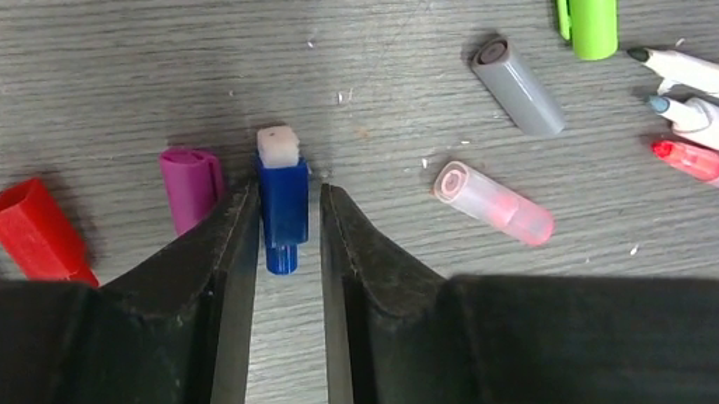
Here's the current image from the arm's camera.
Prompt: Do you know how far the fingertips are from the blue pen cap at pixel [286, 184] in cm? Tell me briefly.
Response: About 0.9cm.

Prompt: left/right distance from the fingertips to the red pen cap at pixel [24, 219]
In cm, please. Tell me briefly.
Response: My estimate is 6.1cm to the left.

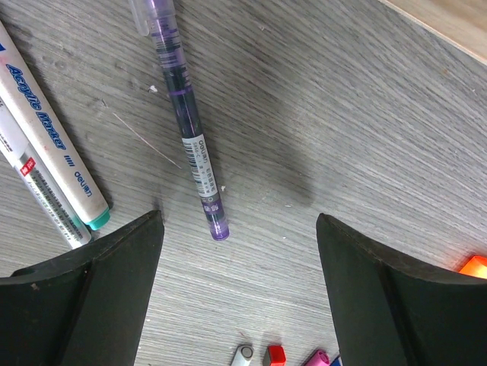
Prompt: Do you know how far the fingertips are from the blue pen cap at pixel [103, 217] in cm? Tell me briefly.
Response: About 6.4cm.

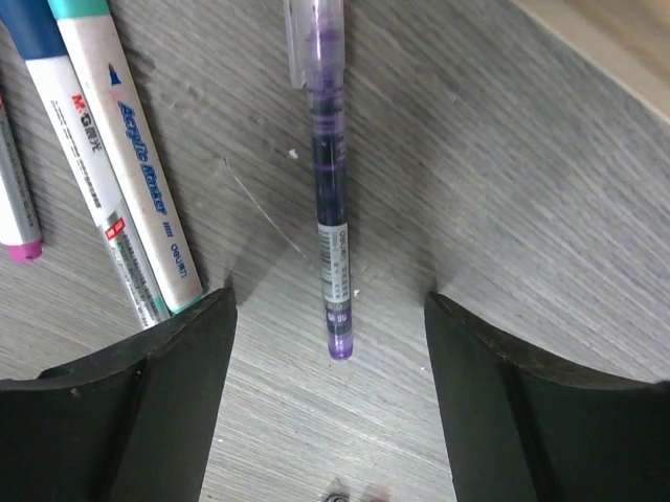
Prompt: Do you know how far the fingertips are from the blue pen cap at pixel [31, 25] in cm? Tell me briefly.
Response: About 11.3cm.

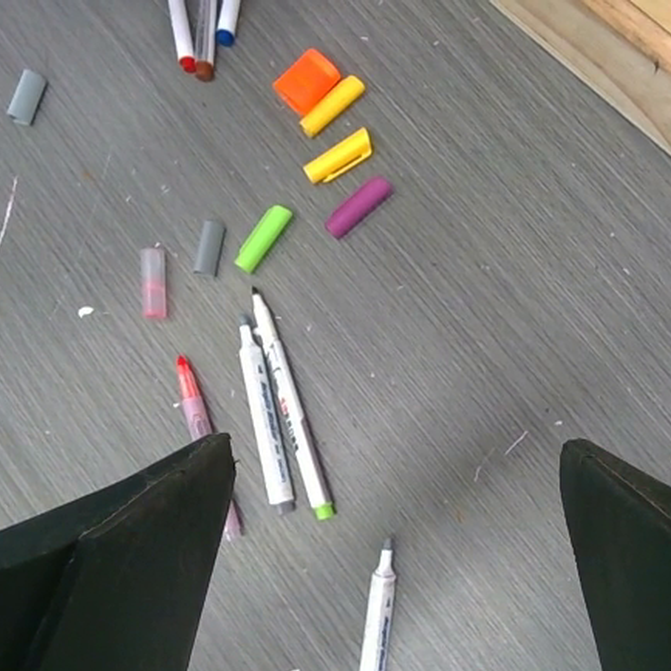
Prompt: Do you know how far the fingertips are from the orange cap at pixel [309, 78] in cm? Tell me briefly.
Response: About 27.5cm.

